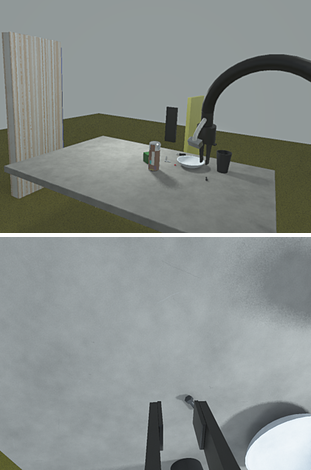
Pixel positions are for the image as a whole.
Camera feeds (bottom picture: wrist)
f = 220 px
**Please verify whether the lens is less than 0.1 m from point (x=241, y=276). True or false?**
False

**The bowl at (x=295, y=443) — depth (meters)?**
0.348 m

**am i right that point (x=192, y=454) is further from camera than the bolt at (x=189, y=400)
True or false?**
True

